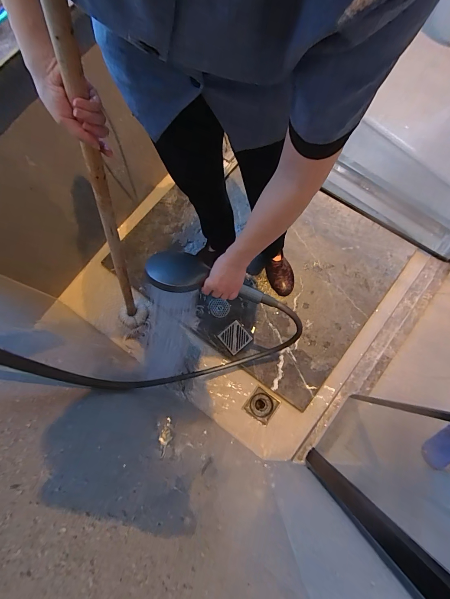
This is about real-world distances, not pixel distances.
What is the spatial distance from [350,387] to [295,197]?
0.776 m

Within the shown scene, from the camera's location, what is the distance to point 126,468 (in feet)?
1.097

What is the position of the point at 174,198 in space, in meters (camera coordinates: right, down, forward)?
(-0.200, -0.403, 1.127)

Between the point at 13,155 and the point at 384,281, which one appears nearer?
the point at 13,155

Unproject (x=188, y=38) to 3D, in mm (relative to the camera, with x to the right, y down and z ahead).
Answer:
(-28, -201, 217)

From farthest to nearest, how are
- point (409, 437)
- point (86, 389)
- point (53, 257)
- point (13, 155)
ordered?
point (409, 437)
point (53, 257)
point (13, 155)
point (86, 389)

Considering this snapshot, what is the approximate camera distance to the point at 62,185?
2.623ft

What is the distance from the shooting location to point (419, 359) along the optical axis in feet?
3.165

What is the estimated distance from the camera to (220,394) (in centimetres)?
97.4

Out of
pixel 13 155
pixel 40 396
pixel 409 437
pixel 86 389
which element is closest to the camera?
pixel 40 396

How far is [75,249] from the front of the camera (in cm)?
93.8

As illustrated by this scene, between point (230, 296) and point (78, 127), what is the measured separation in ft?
1.215

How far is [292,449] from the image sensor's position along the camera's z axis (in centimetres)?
91.5

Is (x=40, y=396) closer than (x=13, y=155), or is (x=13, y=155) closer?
(x=40, y=396)

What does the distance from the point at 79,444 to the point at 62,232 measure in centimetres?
74.1

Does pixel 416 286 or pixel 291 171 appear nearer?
pixel 291 171

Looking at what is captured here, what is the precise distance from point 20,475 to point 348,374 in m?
0.944

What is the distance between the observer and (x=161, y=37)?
0.707 ft

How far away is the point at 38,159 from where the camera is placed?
0.707 m

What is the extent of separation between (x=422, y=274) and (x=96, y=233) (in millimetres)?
1192

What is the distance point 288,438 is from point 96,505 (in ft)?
2.630

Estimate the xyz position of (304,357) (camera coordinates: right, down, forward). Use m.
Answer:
(0.272, 0.201, 0.970)

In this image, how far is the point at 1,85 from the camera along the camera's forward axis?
0.533 m
